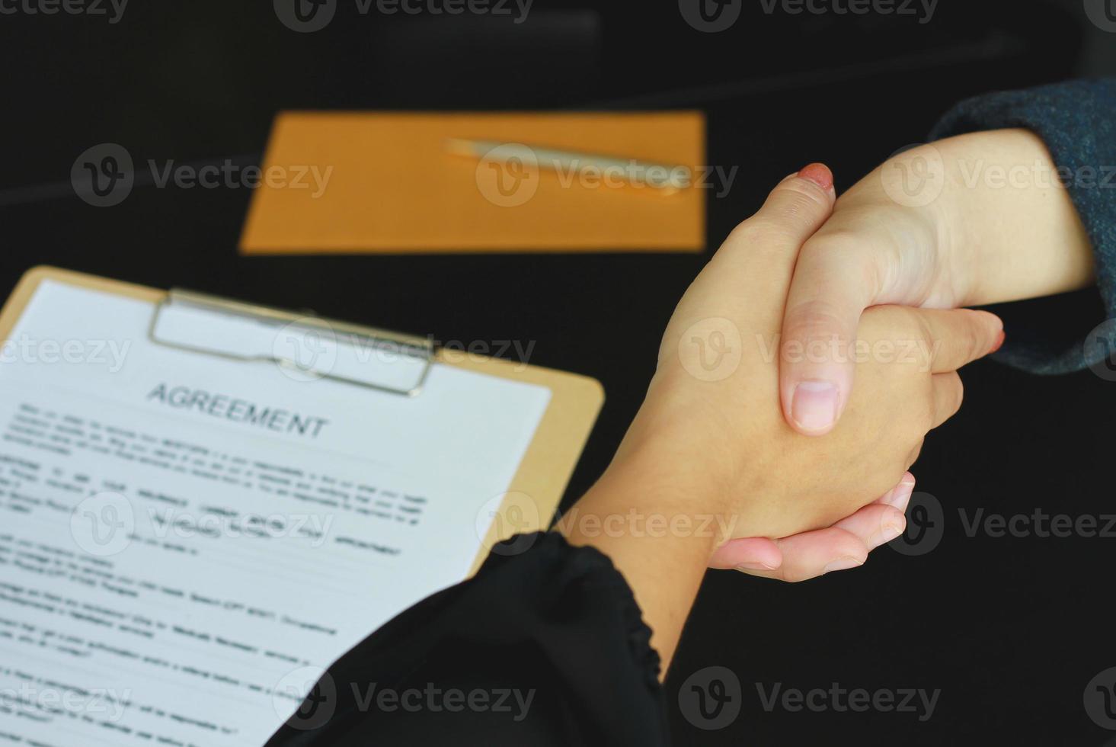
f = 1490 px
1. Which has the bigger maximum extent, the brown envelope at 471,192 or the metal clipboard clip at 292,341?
the brown envelope
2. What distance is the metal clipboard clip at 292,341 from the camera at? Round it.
63cm
